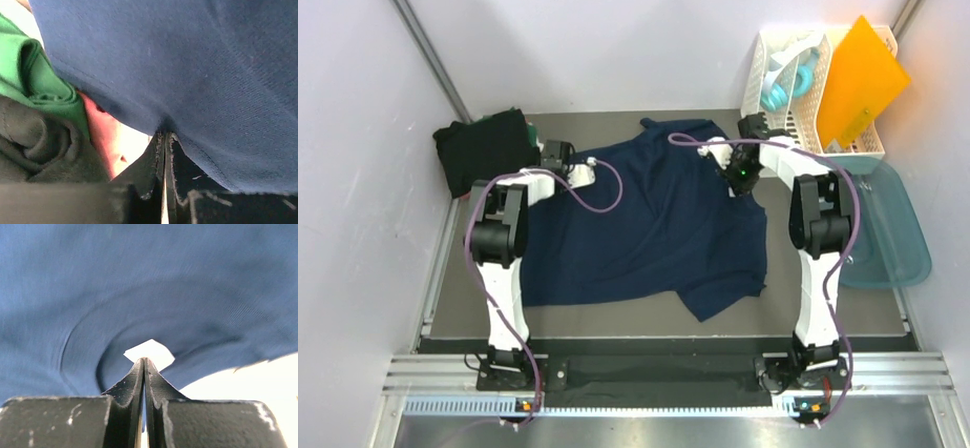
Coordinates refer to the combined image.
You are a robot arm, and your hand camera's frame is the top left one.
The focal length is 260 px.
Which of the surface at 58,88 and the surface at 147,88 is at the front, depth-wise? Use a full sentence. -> Comparing how far the surface at 58,88 and the surface at 147,88 are from the camera, the nearer is the surface at 147,88.
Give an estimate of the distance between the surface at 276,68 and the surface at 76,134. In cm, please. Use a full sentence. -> The Euclidean distance from the surface at 276,68 to the surface at 76,134 measures 9.2cm.
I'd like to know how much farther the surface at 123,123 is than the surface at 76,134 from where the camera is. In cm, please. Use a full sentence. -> The depth offset of the surface at 123,123 relative to the surface at 76,134 is 2.5cm.
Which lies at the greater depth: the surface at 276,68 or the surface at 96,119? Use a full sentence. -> Of the surface at 276,68 and the surface at 96,119, the more remote from the camera is the surface at 96,119.
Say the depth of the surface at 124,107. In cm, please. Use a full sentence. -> In camera coordinates, the surface at 124,107 has a depth of 13.8cm.
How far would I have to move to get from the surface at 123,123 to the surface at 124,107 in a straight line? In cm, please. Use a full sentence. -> From the surface at 123,123 to the surface at 124,107 it is 1.7cm.
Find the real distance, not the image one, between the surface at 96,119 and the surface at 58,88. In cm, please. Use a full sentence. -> The distance separating the surface at 96,119 and the surface at 58,88 is roughly 2.8cm.
